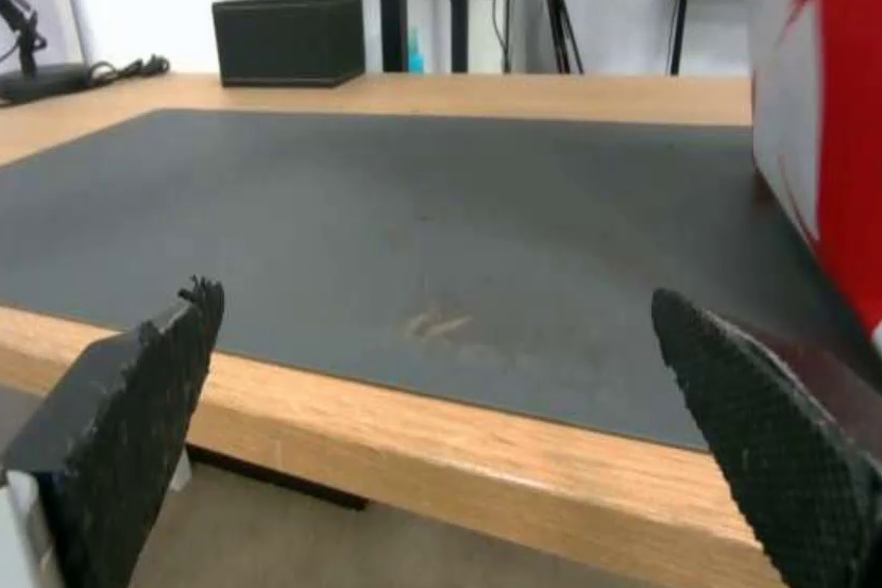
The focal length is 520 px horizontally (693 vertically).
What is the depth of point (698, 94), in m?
0.605
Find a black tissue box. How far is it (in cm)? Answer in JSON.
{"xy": [274, 40], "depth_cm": 76.7}
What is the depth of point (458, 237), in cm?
34.0
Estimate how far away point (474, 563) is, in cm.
110.4
